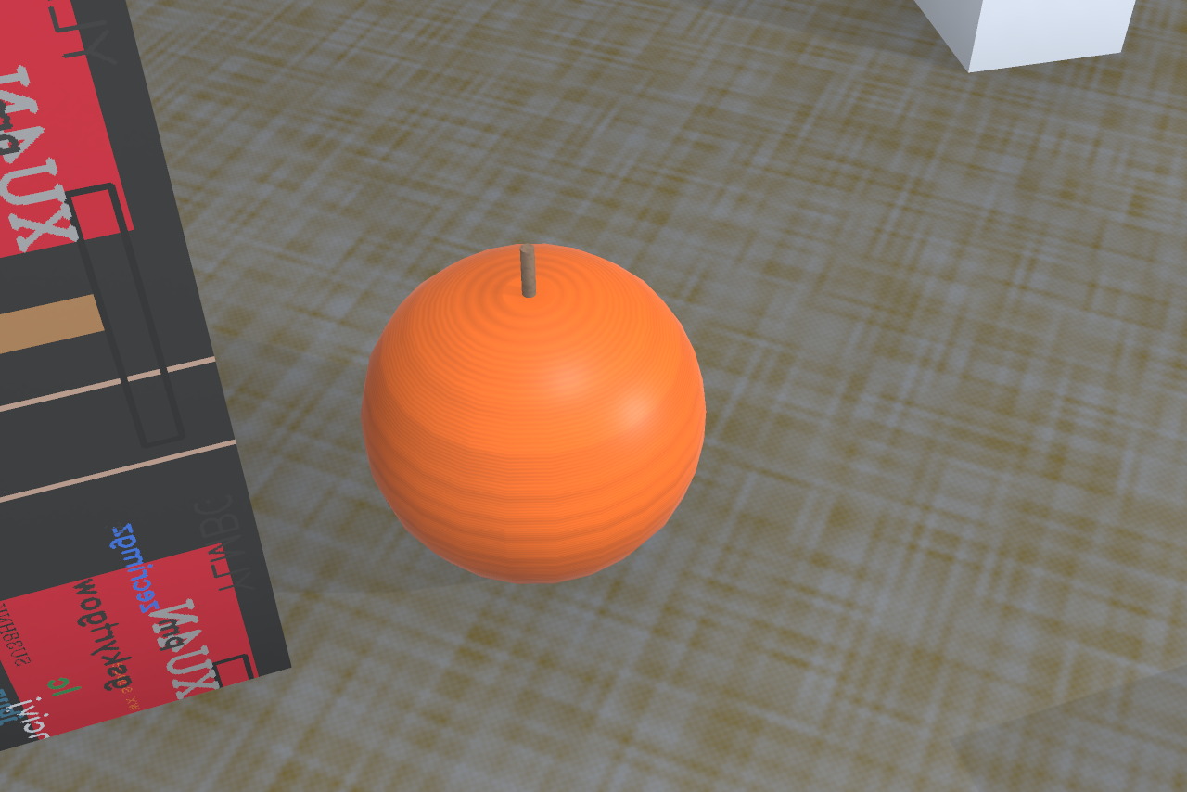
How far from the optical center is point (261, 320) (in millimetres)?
344

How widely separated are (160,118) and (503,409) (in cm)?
20.0

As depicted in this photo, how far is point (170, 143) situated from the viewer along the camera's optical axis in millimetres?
394

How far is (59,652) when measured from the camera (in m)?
0.25

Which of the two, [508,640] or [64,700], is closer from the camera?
[64,700]

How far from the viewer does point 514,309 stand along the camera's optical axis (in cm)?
25.7

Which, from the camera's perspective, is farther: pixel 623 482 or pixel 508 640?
pixel 508 640

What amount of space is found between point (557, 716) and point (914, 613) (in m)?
0.07

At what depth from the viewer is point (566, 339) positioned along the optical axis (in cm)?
25.4

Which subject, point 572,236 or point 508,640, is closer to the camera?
point 508,640

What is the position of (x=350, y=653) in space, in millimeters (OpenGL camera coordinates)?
(-46, -48, -278)

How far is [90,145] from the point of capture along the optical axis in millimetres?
189

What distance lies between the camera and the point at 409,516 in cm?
26.6

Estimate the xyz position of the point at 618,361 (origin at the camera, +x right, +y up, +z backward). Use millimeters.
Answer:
(4, 6, -255)

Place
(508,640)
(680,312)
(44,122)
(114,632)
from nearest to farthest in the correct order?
(44,122) < (114,632) < (508,640) < (680,312)

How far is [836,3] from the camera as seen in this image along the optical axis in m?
0.45

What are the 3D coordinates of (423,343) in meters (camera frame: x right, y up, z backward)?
(-0.030, 0.009, -0.258)

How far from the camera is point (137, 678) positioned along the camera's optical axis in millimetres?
262

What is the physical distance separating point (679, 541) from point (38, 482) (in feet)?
0.41

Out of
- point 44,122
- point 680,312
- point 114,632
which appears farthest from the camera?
point 680,312

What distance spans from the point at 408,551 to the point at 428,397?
0.171 feet

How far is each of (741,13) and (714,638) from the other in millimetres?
227

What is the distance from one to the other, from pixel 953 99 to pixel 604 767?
23.0 centimetres
